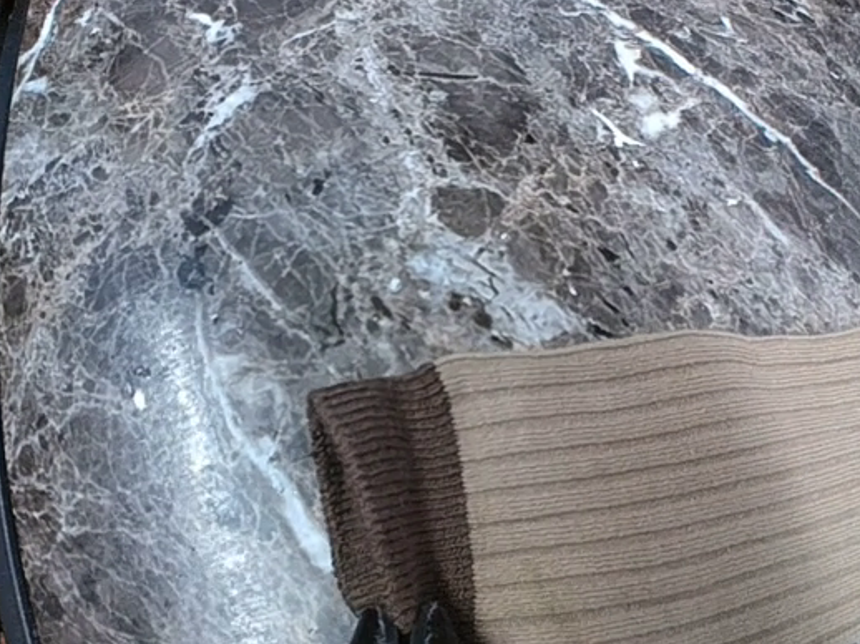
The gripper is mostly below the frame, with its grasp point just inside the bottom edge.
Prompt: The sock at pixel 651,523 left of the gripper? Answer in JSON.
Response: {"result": false}

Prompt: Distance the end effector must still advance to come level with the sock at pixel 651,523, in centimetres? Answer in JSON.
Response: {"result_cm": 1.4}

